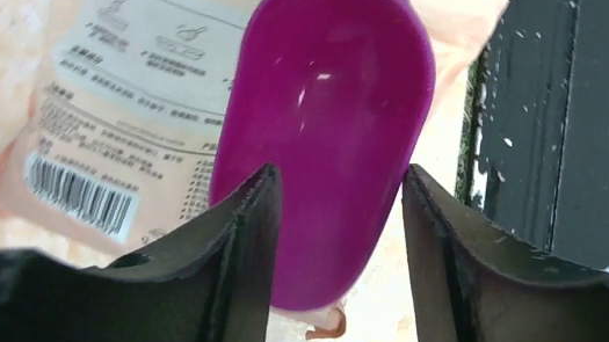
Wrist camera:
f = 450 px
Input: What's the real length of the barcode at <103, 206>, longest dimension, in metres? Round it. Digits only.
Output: 0.07
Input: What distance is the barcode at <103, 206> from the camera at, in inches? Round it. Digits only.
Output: 10
